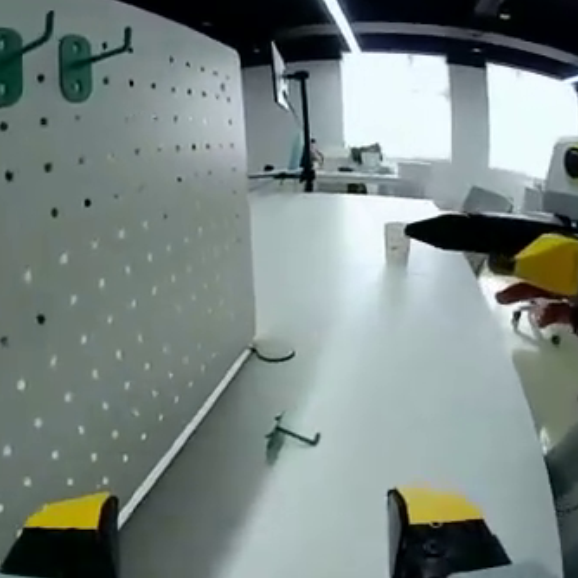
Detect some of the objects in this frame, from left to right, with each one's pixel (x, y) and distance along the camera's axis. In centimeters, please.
1. black monitor: [281, 89]; 169.1 cm
2. white paper cup: [397, 243]; 75.7 cm

